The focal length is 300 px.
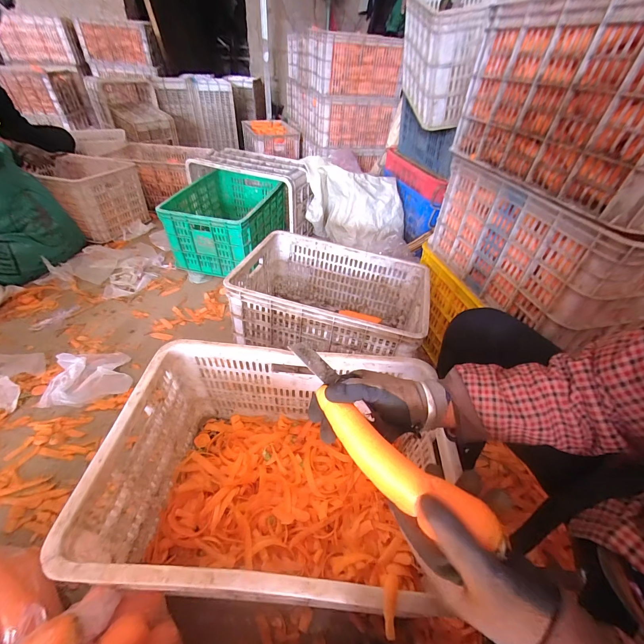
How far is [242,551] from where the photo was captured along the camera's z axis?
0.544 m

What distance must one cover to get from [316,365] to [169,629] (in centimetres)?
41.5

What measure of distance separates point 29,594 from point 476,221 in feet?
3.510

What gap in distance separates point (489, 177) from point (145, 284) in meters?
1.187

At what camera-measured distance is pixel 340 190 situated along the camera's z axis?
4.417 ft

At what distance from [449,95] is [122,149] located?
174.9 centimetres

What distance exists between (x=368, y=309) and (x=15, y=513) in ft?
3.253

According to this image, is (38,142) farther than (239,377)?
Yes

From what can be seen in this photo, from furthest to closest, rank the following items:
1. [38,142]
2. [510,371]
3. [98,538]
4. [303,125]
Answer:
[303,125] → [38,142] → [98,538] → [510,371]

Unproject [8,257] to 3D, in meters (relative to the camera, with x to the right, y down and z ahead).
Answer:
(-1.095, -0.223, 1.052)

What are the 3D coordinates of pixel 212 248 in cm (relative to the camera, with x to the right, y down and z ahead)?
(-42.5, -28.7, 116.9)

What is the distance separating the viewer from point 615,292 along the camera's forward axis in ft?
1.639

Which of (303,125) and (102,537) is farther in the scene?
(303,125)

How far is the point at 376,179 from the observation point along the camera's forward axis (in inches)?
53.01

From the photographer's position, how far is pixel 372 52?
170.7 centimetres

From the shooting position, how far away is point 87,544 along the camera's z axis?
0.409 meters

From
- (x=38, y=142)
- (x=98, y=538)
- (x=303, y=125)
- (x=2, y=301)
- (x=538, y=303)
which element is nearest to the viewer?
(x=98, y=538)

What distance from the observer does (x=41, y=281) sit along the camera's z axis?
3.748 feet

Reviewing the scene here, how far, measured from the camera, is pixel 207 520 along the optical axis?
577 millimetres

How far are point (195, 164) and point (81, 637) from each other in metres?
1.483

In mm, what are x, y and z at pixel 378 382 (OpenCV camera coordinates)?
(67, 71, 357)

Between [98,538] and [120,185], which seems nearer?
[98,538]

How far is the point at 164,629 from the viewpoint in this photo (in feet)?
1.333
